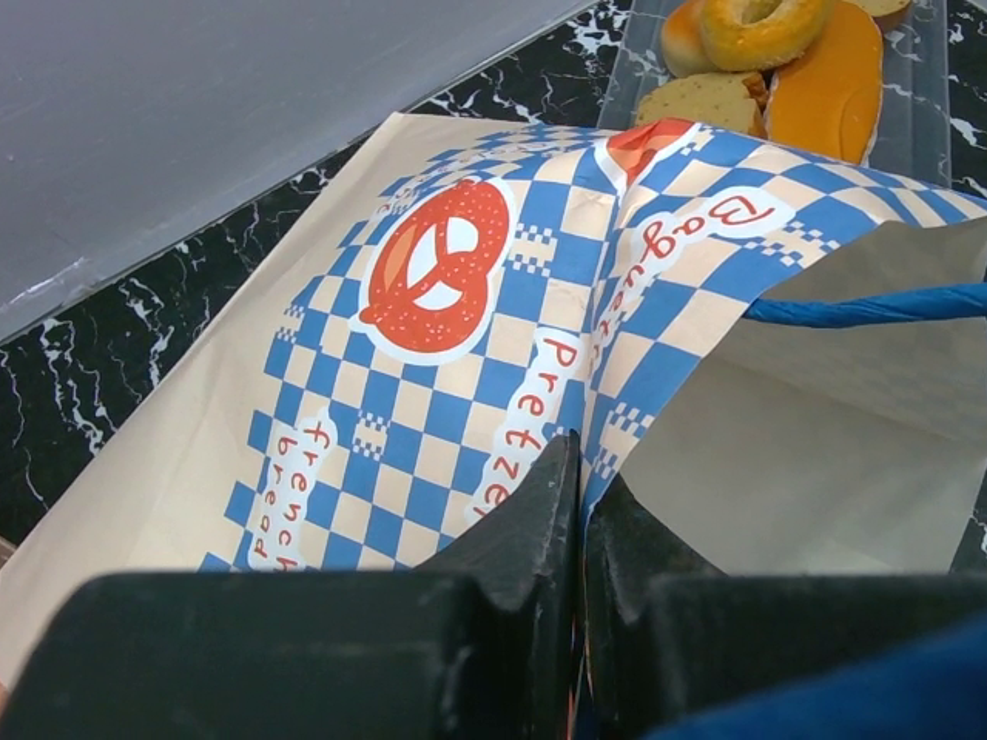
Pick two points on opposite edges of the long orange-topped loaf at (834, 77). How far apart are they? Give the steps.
Real size ≈ 6.5 cm
Edges: (786, 64), (881, 91)
Apparent size = √((881 - 786)² + (91 - 64)²) = 99 px
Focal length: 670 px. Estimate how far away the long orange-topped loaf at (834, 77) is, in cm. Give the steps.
Depth = focal length · real size / apparent size = 670 · 6.5 / 99 = 44.0 cm
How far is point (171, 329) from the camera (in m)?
0.466
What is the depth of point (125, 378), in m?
0.451
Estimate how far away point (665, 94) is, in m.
0.478
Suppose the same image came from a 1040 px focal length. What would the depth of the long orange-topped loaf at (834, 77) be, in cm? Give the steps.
Depth = focal length · real size / apparent size = 1040 · 6.5 / 99 = 68.3 cm
